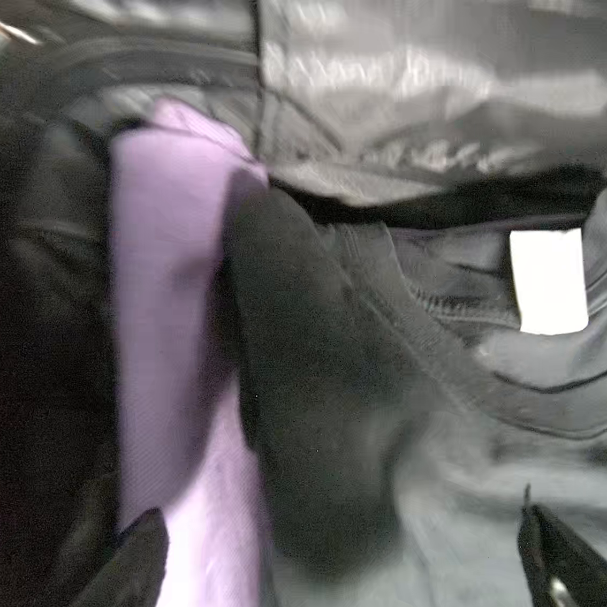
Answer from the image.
Operator: How about the white label, does it exceed 7 cm across? (Y/N)
Robot: N.
Operator: Can you tell how far the white label is from the camera?
Robot: 16.9 cm.
Operator: From the image, estimate how long the white label really is.
Robot: 4.7 cm.
